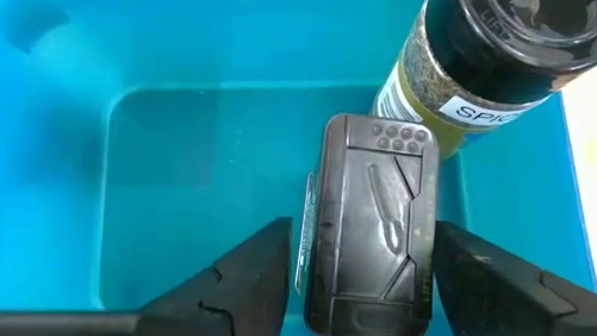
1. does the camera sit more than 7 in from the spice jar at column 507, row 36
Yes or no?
No
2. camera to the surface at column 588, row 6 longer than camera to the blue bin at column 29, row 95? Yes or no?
No
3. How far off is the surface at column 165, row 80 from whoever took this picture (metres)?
0.187 m
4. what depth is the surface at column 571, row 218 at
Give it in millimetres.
115 mm
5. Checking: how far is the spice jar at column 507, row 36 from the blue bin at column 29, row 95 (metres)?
0.152 m
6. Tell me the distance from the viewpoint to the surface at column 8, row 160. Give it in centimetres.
13.3 cm
